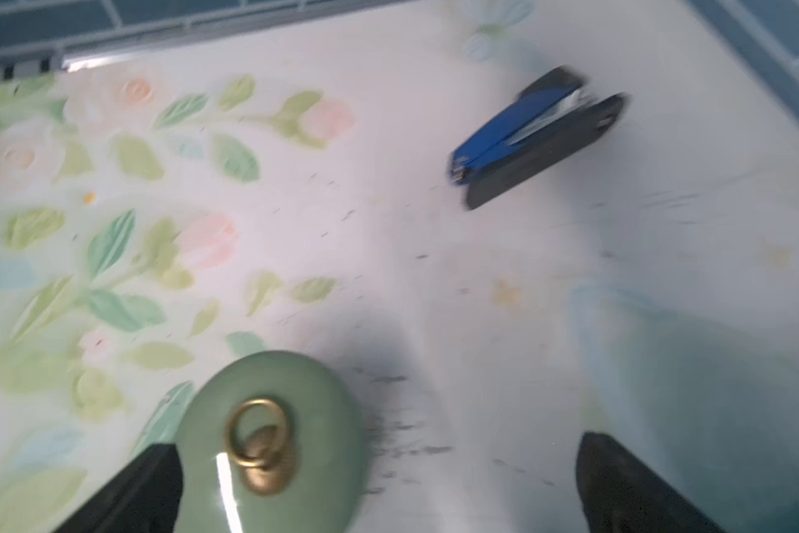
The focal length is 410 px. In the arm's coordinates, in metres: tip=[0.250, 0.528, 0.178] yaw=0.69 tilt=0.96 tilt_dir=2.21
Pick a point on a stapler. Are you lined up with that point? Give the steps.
Stapler: at (556, 119)
Where the gripper would land, going straight down: (352, 452)
Gap right in the image ≈ 0.154 m
Gap up in the image ≈ 0.211 m
Image right, in the arm's axes = (cos(yaw), sin(yaw)) = (cos(0.69), sin(0.69)) = (0.771, 0.637)
Image up, in the arm's axes = (-sin(yaw), cos(yaw)) = (-0.637, 0.771)
Move = gap right × image right + gap up × image up = 0.154 × (0.771, 0.637) + 0.211 × (-0.637, 0.771) = (-0.016, 0.261) m
Target = tip + move = (0.250, 0.528) + (-0.016, 0.261) = (0.234, 0.789) m
Distance to move = √((-0.016)² + 0.261²) = 0.261 m
Lined up (within 0.02 m)? 0.261 ≥ 0.02, so no
